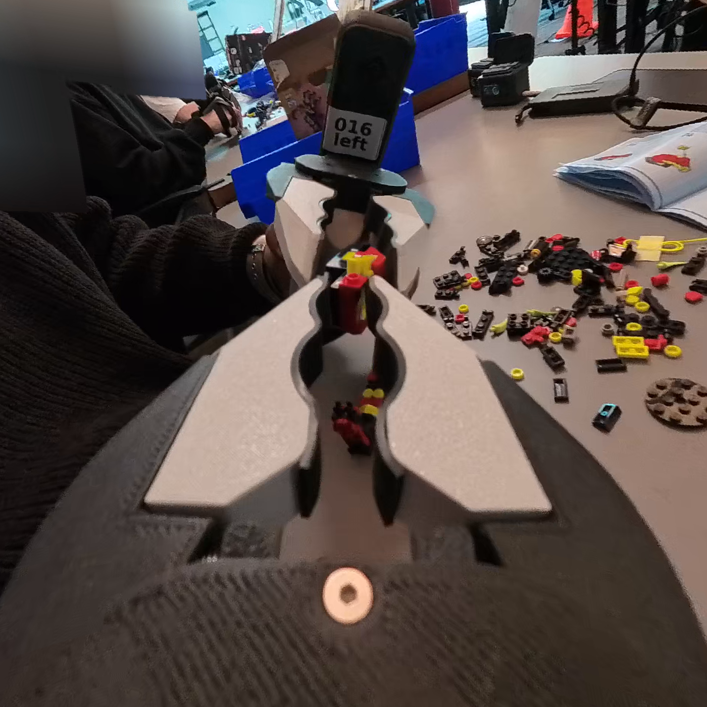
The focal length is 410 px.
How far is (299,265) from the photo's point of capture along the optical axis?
0.16 metres

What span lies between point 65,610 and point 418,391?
6.4 cm

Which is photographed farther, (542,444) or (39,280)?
(39,280)

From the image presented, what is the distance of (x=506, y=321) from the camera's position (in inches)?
12.04

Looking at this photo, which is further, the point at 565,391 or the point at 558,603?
the point at 565,391

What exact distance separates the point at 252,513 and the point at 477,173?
0.55 metres

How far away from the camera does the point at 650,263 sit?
0.31 m

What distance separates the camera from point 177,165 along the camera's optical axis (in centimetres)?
102.7

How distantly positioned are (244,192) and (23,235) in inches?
14.03

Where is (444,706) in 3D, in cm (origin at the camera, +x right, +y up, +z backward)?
(0.9, -3.6, -4.5)

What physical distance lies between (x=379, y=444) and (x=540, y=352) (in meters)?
0.25

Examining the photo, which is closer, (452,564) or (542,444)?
(452,564)

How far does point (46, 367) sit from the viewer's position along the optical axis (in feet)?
0.81

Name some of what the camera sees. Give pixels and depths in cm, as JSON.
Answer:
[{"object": "round black plate", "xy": [681, 401], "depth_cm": 22.8}, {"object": "assembly", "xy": [351, 305], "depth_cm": 13.9}, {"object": "open instruction booklet", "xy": [705, 170], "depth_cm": 33.7}]

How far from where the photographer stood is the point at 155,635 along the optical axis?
50mm

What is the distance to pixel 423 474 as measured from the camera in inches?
2.79

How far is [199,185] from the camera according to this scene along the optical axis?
106.1 centimetres

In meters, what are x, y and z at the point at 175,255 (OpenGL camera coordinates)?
(-0.165, 0.093, -0.370)
